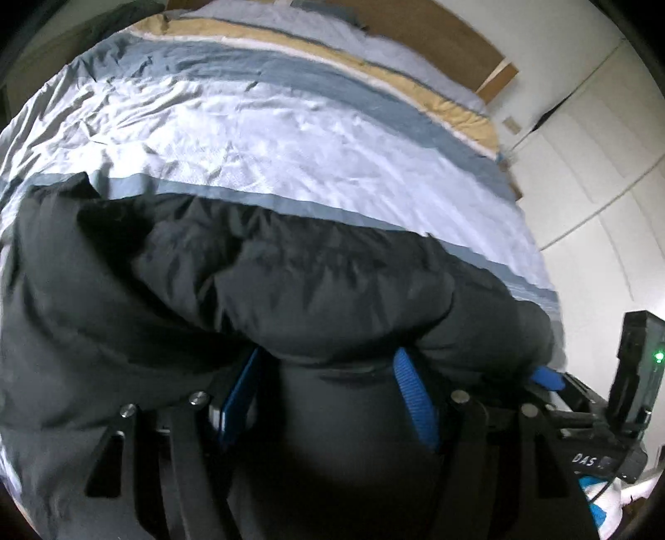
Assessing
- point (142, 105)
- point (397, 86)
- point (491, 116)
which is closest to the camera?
point (142, 105)

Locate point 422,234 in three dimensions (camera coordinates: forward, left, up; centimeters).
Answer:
(38.1, -14.5, 7.0)

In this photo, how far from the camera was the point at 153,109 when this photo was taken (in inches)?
10.78

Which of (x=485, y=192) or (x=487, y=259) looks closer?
(x=487, y=259)

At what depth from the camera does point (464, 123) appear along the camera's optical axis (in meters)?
0.826

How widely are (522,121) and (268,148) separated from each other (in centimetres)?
172.3

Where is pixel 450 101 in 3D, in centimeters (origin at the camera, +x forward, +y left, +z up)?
(79.3, -50.8, 74.4)

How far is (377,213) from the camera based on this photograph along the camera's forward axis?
36.1 cm

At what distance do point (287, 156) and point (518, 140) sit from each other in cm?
176.5

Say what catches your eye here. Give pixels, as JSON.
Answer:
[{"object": "black jacket", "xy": [290, 291]}]

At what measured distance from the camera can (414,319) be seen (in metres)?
0.124

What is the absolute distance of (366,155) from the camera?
41.8 centimetres

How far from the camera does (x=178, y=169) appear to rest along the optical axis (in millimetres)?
257

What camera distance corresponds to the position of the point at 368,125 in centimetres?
47.5

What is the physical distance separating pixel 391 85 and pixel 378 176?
612 mm

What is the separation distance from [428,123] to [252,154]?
0.645m

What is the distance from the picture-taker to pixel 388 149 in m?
0.460

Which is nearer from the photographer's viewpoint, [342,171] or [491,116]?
[342,171]
